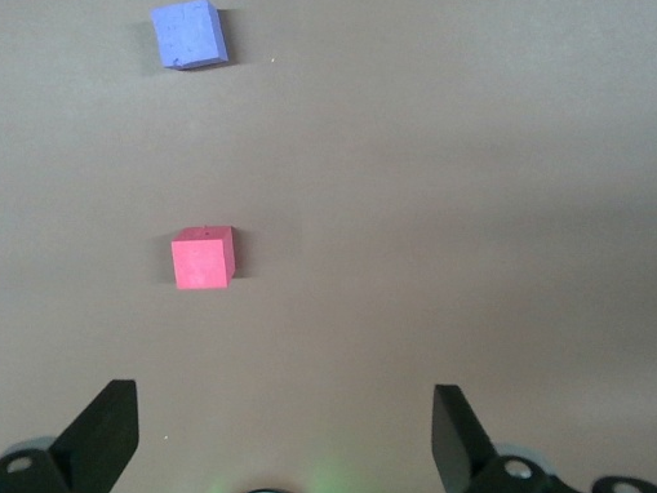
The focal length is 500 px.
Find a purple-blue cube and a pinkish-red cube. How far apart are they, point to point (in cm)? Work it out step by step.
Purple-blue cube: at (189, 30), depth: about 51.8 cm
Pinkish-red cube: at (203, 249), depth: about 57.7 cm
Offset in the image plane: about 23.1 cm
Depth offset = 57.7 - 51.8 = 5.9 cm
Distance = sqrt(offset in the image plane^2 + depth offset^2) = sqrt(23.1^2 + 5.9^2) = 23.8 cm
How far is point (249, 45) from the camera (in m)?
0.578
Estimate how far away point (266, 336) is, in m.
0.666
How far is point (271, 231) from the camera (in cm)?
63.1
